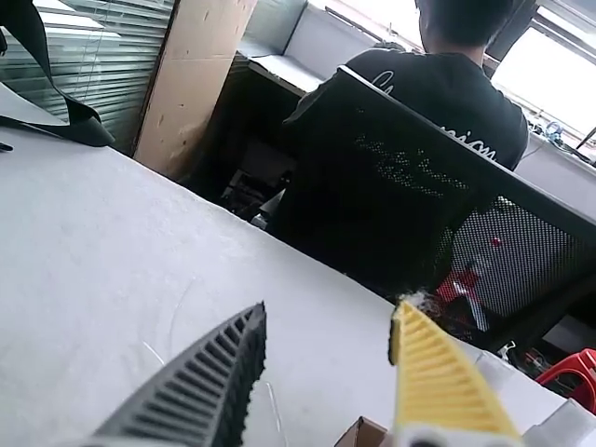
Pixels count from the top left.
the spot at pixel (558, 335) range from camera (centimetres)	207
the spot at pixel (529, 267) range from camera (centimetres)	73
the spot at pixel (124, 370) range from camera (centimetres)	34
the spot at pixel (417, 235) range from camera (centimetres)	75
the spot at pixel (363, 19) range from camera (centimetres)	231
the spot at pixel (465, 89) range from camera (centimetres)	82
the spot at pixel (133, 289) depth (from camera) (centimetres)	42
